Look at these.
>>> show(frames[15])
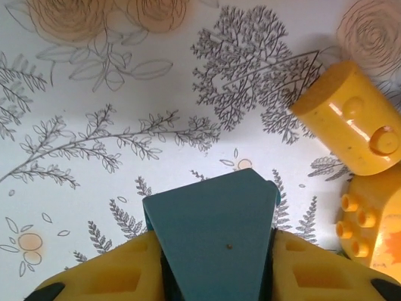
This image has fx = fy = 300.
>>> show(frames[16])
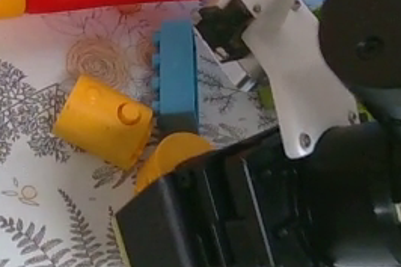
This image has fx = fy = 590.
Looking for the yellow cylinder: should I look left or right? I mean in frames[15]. right
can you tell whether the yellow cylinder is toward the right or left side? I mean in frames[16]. left
